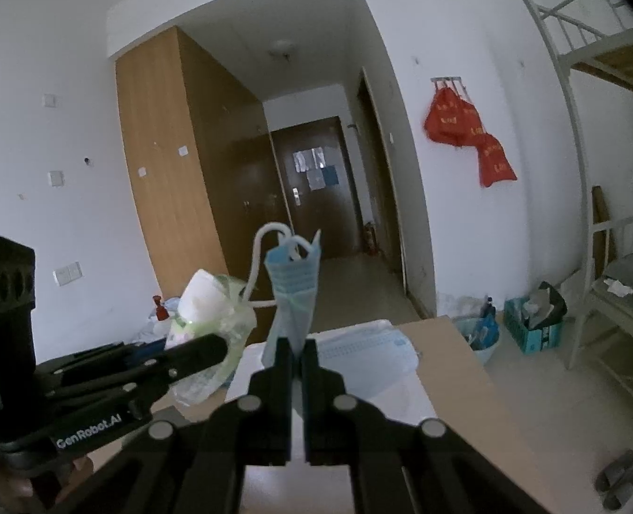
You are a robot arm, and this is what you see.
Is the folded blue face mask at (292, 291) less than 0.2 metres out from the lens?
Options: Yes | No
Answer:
Yes
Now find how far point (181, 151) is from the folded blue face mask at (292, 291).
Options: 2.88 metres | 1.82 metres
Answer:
1.82 metres
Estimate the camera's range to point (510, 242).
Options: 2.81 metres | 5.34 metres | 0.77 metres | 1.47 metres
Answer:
1.47 metres
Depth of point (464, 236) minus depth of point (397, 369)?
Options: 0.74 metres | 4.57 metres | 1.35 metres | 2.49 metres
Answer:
1.35 metres
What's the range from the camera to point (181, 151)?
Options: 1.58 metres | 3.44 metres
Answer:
1.58 metres
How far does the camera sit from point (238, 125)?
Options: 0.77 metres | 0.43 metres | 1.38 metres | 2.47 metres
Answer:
2.47 metres
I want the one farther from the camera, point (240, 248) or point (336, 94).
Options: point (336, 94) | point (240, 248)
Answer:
point (336, 94)
